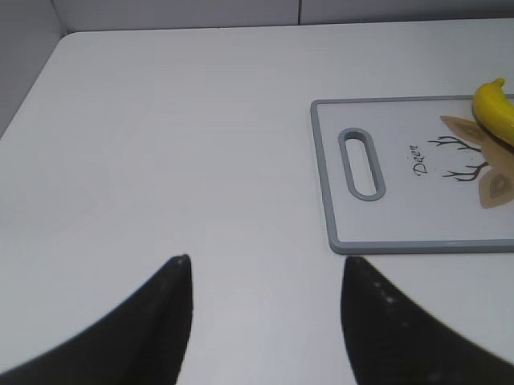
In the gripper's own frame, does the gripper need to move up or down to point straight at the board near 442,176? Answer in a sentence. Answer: Shift down.
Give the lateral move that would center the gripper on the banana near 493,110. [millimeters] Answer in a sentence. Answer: I'd say 265 millimeters to the right.
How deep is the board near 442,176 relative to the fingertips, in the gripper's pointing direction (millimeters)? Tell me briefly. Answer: The board near 442,176: 305 millimeters.
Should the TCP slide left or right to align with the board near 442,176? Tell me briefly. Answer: The board near 442,176? right.
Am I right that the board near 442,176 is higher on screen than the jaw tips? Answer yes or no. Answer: Yes.
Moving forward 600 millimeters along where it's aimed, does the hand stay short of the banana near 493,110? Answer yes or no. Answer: No.
